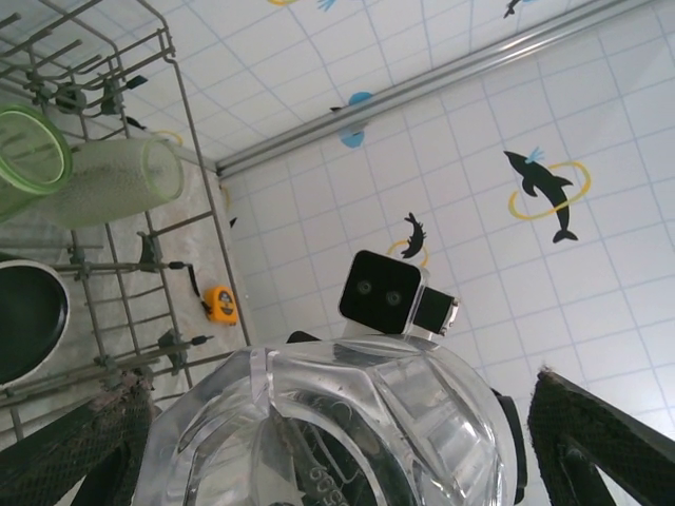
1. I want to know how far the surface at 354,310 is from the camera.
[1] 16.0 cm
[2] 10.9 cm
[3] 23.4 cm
3
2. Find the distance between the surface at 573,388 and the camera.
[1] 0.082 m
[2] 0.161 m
1
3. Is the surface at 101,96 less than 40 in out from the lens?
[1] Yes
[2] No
1
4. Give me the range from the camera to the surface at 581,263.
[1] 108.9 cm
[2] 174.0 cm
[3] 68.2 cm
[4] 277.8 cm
3
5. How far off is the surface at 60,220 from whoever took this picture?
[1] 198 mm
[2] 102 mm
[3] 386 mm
3
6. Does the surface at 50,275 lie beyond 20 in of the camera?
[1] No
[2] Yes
1
